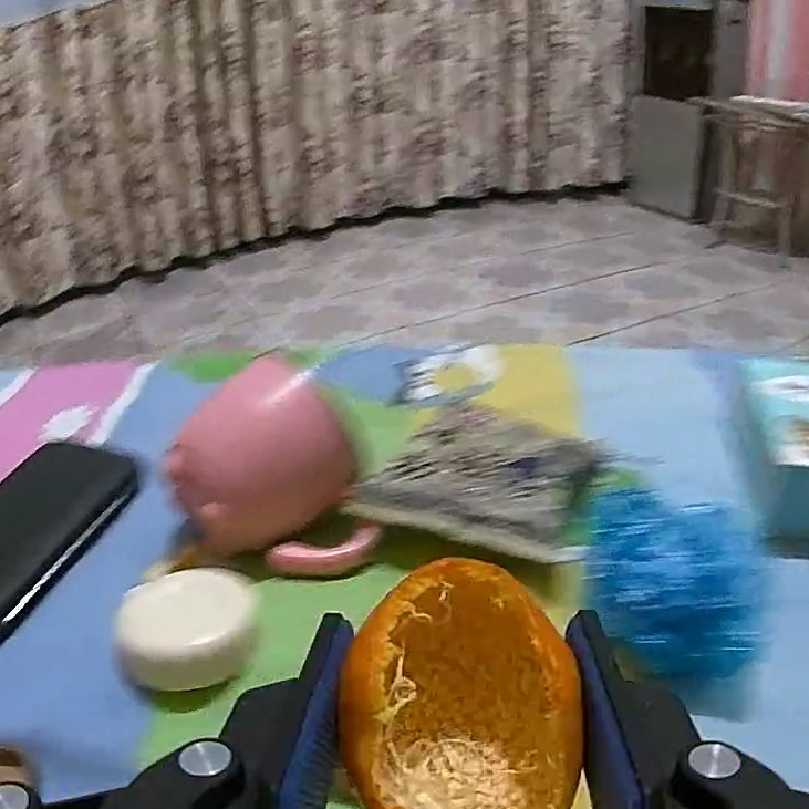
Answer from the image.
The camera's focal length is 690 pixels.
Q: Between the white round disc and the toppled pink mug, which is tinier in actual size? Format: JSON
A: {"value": "white round disc"}
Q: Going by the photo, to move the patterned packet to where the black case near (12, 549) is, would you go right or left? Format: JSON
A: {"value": "left"}
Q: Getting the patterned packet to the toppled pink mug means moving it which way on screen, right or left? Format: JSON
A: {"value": "left"}
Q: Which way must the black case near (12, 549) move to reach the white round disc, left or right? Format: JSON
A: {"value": "right"}
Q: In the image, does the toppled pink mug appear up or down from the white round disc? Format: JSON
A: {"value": "up"}
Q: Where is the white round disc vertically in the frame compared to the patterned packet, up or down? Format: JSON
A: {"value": "down"}
